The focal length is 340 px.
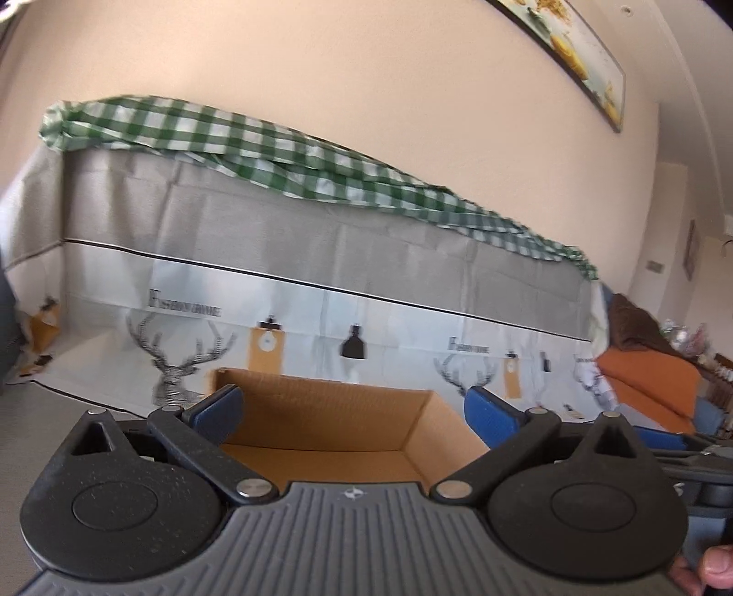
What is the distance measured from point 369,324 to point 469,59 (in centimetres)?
84.7

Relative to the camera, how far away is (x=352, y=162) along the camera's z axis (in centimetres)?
63.3

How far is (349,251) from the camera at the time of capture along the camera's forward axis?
64.3 cm

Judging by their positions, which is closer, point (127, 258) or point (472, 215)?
point (127, 258)

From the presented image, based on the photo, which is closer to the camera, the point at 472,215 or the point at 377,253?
the point at 377,253

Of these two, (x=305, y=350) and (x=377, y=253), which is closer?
(x=305, y=350)

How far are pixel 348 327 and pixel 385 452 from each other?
27.1 cm

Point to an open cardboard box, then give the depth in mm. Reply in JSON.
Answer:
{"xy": [321, 408], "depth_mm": 378}

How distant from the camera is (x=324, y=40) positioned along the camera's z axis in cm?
63.7

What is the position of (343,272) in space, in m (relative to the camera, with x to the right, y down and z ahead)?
(-0.024, -0.065, 0.641)

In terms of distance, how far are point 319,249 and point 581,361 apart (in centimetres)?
100.1

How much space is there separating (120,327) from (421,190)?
25.28 inches

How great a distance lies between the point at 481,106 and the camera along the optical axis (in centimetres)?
83.3

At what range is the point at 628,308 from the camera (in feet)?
3.595

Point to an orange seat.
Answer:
(651,385)

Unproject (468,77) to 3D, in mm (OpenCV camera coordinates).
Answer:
(331, -673, 797)

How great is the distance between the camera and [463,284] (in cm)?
76.4

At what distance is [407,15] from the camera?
686 mm

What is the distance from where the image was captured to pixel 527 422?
9.0 cm
